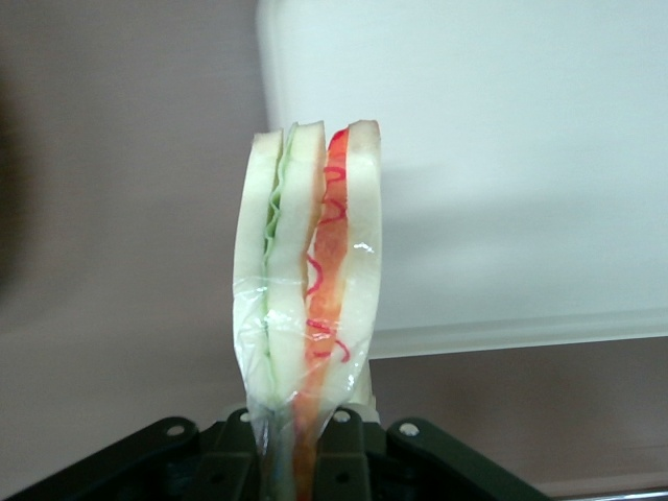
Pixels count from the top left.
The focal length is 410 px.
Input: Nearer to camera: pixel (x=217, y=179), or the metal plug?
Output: I don't see a metal plug.
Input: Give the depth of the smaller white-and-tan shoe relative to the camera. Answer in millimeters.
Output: I don't see a smaller white-and-tan shoe.
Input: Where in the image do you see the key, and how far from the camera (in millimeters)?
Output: I can't spot any key.
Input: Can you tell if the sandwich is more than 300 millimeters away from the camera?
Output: no
